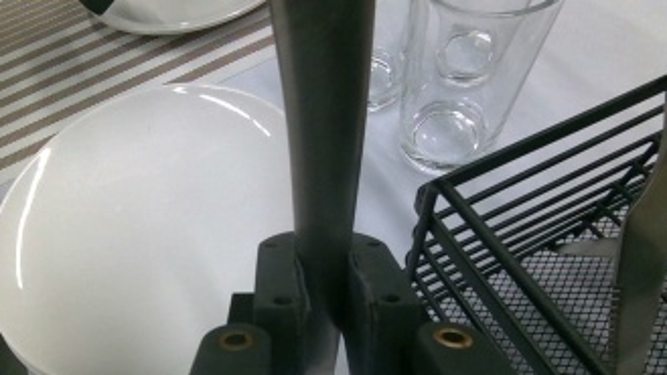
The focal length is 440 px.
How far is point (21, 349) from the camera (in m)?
0.223
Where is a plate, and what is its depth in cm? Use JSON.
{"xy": [146, 203], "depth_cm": 27.7}
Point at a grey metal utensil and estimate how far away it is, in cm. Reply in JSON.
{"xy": [647, 236], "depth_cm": 12.8}
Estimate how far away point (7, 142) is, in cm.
33.3
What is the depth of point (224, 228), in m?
0.258
